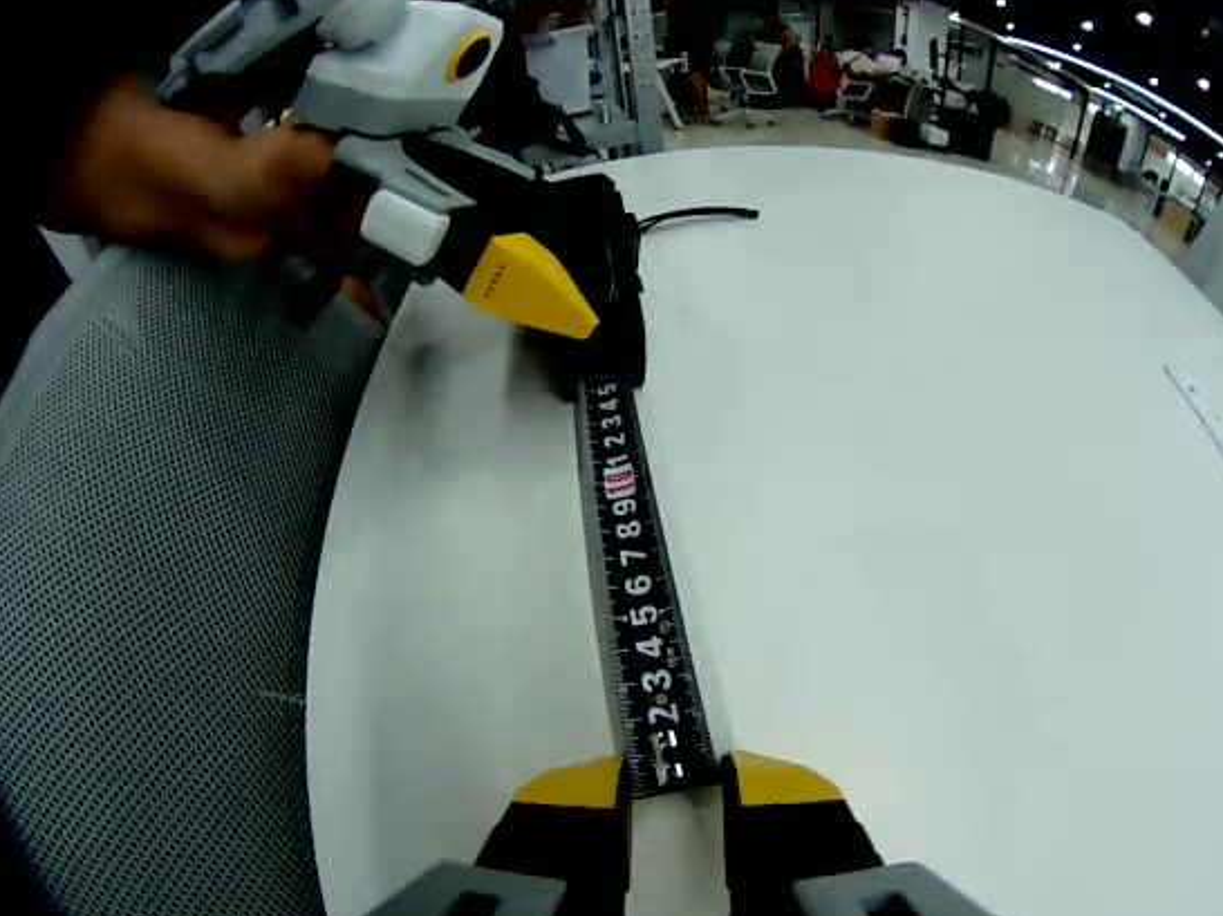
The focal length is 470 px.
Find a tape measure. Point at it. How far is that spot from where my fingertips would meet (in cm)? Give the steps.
Where the fingertips would meet: pixel (694, 748), depth ≈ 12.5 cm
Tape measure: pixel (652, 686), depth ≈ 12.2 cm
Ahead = object depth - fingertip depth = 12.2 - 12.5 = -0.3 cm
Right of the fingertips ≈ -1.1 cm
Down from the fingertips ≈ -2.1 cm
Total distance = √(ahead² + right² + down²) = √((-0.3)² + (-1.1)² + (-2.1)²) = 2.4 cm
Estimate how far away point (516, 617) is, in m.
0.153
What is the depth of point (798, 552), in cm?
15.9
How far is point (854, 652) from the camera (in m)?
0.140
